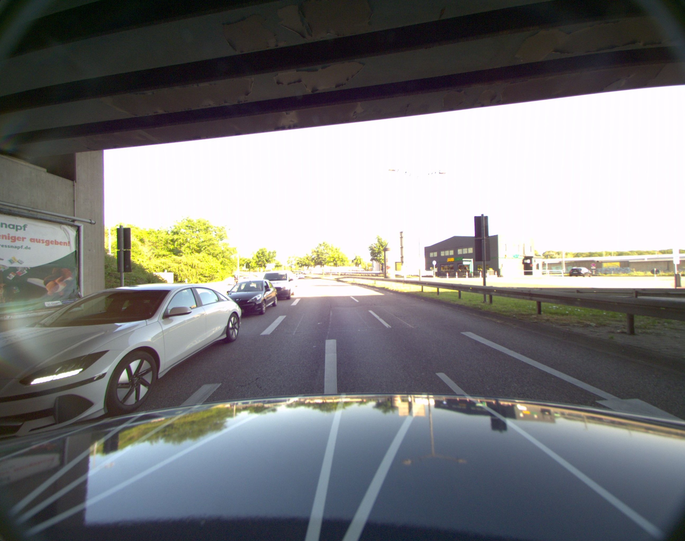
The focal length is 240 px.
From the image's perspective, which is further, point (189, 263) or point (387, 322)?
point (189, 263)

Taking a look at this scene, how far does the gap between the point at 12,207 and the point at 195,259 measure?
41583 mm

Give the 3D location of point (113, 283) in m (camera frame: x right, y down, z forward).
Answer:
(-10.84, 0.50, 11.31)

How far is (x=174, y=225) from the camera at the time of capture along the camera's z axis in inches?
2070

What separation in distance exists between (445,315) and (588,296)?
727 cm

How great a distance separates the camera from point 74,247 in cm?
746

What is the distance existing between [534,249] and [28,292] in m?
58.9

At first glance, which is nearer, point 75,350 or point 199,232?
point 75,350

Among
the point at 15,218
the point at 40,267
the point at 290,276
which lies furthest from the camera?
the point at 290,276

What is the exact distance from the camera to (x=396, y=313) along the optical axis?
9.29m

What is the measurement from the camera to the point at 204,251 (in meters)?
50.8

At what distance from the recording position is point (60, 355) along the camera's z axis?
2.63 m

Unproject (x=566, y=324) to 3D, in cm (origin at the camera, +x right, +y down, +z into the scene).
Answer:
(557, 129, 602)

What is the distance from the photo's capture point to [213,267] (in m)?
45.6

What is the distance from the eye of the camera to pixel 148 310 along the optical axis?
3.86 m

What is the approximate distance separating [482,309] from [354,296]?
8.71 metres

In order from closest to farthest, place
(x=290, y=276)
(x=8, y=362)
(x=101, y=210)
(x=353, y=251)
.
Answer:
1. (x=8, y=362)
2. (x=101, y=210)
3. (x=290, y=276)
4. (x=353, y=251)

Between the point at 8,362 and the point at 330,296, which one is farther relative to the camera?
the point at 330,296

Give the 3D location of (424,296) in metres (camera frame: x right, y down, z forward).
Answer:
(4.38, 1.26, 13.06)

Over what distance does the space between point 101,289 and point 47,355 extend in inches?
305

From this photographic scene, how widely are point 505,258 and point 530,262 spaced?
6337mm

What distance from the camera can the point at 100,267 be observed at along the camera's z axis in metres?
8.36

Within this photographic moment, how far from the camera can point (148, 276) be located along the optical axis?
53.0 ft
